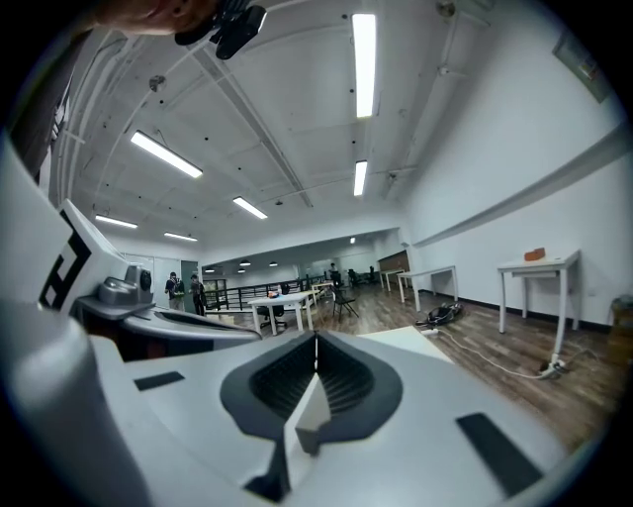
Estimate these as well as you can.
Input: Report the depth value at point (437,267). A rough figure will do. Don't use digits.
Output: Two hundred eighty-eight centimetres.
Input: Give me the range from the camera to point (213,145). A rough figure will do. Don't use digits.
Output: Two hundred three centimetres.
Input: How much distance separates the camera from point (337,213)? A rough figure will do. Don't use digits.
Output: Four hundred sixty-seven centimetres.
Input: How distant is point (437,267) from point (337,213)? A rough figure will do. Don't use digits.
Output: Three hundred twenty-one centimetres.
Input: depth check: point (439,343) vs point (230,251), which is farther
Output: Point (230,251).
